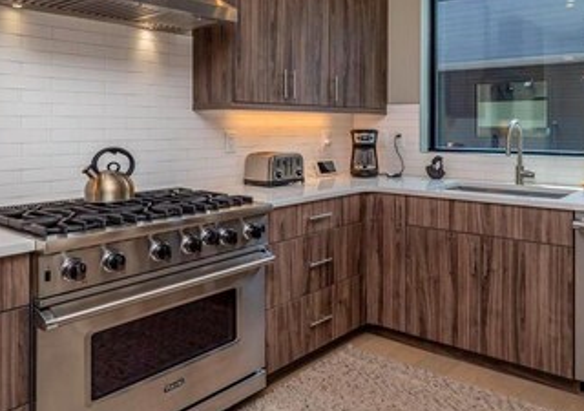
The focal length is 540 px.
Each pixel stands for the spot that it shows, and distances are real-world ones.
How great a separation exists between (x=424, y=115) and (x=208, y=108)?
1548 millimetres

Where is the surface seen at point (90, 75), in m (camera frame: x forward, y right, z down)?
(2.69, -0.91, -0.61)

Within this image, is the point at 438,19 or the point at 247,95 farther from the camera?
the point at 438,19

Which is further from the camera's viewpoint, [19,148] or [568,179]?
[568,179]

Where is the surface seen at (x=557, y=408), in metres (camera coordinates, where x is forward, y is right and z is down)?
(2.41, 1.22, 0.93)

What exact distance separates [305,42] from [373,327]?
180 centimetres

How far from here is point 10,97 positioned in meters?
2.46

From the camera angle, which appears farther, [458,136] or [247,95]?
[458,136]

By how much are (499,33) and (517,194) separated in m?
1.24

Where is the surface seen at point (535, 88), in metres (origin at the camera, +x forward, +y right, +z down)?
(3.25, 1.57, -0.75)

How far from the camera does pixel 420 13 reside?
361 centimetres

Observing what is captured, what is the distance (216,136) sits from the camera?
3.22m

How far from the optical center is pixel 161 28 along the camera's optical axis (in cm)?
282

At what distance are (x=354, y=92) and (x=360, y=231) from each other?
0.97 meters

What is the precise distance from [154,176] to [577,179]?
2389 millimetres

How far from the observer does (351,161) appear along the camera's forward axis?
3966 millimetres

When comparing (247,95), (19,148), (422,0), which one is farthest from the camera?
(422,0)

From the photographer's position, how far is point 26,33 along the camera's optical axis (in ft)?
8.11

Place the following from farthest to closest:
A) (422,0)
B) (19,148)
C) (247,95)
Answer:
1. (422,0)
2. (247,95)
3. (19,148)

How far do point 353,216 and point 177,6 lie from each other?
147 centimetres

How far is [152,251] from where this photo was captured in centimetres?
218

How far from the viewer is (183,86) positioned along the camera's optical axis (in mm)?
3032

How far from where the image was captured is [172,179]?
9.93ft
